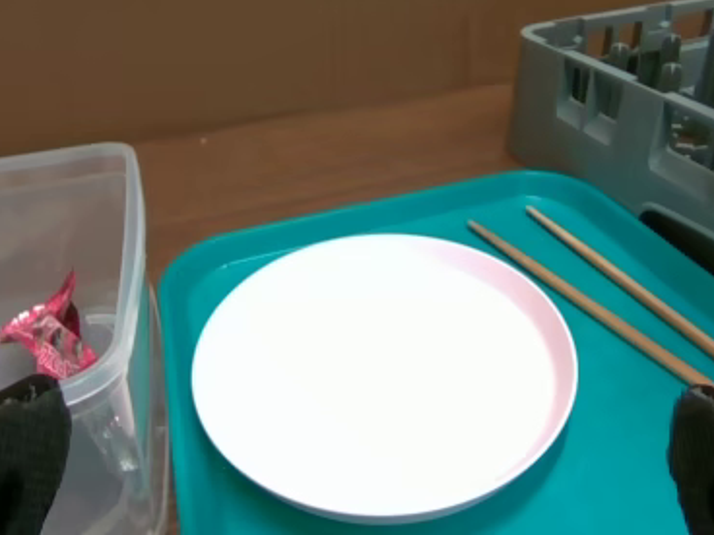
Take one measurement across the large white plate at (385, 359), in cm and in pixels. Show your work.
Real size ≈ 17.8 cm
Opposite edges: (193, 378), (575, 378)
Size in the image = 575 - 193 = 382 px
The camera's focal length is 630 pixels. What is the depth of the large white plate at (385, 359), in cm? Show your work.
Distance = focal length * real size / size in the image = 630 * 17.8 / 382 = 29.4 cm
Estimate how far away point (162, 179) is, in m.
0.523
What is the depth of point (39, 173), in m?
0.328
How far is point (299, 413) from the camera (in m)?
0.295
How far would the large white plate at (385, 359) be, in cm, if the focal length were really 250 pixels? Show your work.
Distance = focal length * real size / size in the image = 250 * 17.8 / 382 = 11.6 cm
